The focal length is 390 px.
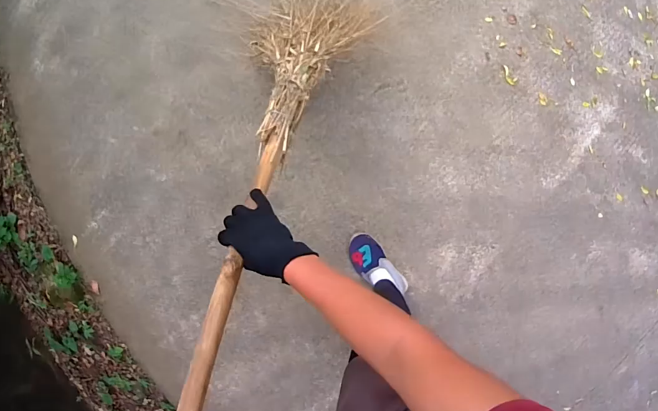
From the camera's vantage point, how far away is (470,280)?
3.928 ft

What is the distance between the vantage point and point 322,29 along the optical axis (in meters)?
0.95

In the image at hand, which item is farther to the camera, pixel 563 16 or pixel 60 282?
pixel 60 282

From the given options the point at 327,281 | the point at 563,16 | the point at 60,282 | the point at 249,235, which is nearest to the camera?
the point at 327,281

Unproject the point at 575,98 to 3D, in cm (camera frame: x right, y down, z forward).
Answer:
(88.4, -35.4, 113.1)

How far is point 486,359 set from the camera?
1210mm

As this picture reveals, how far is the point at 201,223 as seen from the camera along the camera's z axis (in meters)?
1.24

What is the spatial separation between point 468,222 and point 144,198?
3.646 ft

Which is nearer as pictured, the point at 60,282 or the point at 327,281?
the point at 327,281

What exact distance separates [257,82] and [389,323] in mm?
1013

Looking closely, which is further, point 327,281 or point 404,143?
point 404,143

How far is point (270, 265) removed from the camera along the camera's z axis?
520 mm

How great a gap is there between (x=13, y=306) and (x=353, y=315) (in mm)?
1696

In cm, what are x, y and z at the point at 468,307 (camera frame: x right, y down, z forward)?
(45.6, 35.4, 120.0)

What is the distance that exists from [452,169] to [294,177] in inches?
19.77

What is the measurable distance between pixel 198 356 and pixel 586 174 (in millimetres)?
1311

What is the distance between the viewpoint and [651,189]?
1.12 m

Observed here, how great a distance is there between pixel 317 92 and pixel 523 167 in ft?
2.39

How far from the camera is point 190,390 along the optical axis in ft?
1.41

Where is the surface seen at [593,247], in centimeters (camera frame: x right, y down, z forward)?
(95.5, 19.3, 116.0)

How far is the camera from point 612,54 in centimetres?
109.7

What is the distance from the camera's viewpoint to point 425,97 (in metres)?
1.17

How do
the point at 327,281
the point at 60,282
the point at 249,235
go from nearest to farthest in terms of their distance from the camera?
the point at 327,281, the point at 249,235, the point at 60,282
